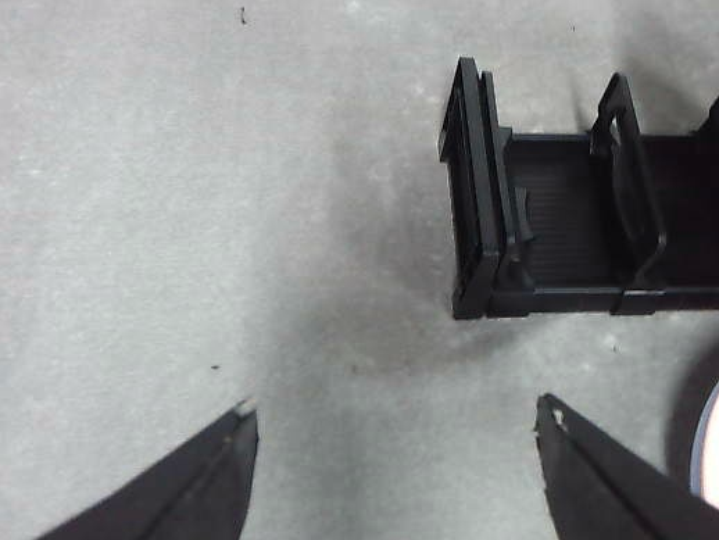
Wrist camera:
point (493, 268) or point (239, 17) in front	point (493, 268)
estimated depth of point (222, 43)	435 mm
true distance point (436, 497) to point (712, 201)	240 mm
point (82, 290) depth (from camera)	355 mm
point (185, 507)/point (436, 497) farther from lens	point (436, 497)
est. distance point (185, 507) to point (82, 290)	293 mm
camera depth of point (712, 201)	369 mm
